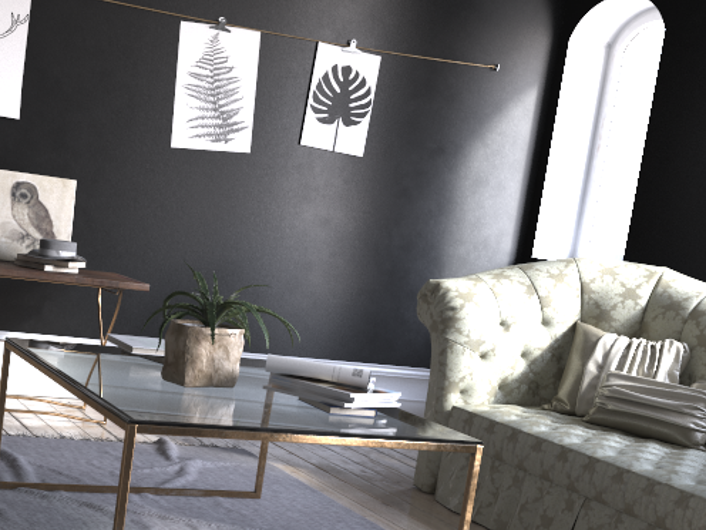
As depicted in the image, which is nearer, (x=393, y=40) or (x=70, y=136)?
(x=70, y=136)

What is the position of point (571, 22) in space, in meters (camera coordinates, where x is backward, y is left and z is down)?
(-7.88, -1.29, -1.43)

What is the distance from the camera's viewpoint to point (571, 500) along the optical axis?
474 cm

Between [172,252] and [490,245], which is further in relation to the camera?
[490,245]

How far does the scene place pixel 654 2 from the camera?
726 cm

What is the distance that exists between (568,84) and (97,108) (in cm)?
293

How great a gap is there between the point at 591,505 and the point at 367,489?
46.5 inches

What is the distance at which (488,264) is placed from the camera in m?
7.89

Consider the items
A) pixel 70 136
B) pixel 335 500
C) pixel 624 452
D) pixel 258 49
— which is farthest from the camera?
pixel 258 49

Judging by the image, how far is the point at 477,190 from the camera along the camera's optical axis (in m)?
7.80

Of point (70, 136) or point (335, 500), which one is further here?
point (70, 136)

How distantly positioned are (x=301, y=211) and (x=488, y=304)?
1.86 meters

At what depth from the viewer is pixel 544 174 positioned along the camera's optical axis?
792 cm

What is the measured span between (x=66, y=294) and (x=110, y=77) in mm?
1156

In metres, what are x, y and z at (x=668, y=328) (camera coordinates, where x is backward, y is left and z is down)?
(-5.72, -1.39, 0.29)

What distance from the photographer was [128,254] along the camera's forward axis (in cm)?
680

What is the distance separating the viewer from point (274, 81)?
280 inches

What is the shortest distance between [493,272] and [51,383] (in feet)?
7.97

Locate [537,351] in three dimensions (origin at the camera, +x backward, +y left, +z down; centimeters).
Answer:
(-577, -83, 39)

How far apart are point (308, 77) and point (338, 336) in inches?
58.7

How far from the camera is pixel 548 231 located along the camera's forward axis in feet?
26.1

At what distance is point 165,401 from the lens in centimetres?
355

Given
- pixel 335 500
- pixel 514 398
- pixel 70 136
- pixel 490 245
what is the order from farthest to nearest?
pixel 490 245
pixel 70 136
pixel 514 398
pixel 335 500
